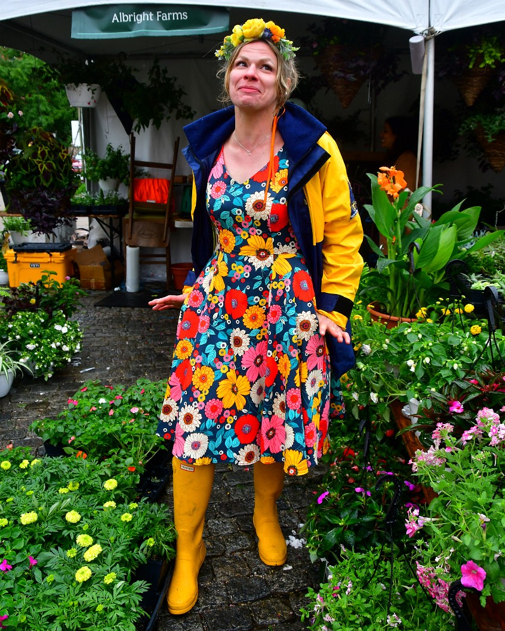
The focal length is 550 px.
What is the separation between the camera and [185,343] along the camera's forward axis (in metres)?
1.94

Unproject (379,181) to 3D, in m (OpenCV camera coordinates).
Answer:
(0.64, -0.67, 2.77)

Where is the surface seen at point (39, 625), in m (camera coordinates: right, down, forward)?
(-0.59, 0.86, 1.54)

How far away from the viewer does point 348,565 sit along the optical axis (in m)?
1.71

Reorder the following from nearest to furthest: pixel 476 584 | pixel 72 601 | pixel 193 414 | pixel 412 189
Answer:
pixel 476 584, pixel 72 601, pixel 193 414, pixel 412 189

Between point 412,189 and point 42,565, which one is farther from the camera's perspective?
point 412,189

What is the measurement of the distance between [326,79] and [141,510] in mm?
3901

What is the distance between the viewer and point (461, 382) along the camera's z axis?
5.30ft

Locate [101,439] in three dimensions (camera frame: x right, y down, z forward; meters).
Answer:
(-0.71, 0.58, 2.59)

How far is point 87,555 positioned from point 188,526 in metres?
0.43

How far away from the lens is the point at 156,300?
6.93 feet

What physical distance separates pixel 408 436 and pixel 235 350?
2.16 feet

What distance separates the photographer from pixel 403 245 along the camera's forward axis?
107 inches

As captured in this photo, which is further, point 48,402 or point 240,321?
point 48,402

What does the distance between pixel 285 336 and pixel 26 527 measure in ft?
3.53

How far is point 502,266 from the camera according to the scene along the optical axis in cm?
321

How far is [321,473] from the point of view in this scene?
9.57ft

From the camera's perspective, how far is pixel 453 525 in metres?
1.22

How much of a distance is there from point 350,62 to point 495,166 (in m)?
1.37

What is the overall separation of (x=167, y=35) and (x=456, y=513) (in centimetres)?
344

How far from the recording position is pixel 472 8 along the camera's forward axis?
3055 mm

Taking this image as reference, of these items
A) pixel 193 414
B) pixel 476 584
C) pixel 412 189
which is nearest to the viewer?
pixel 476 584

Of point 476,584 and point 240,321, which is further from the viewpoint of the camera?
point 240,321
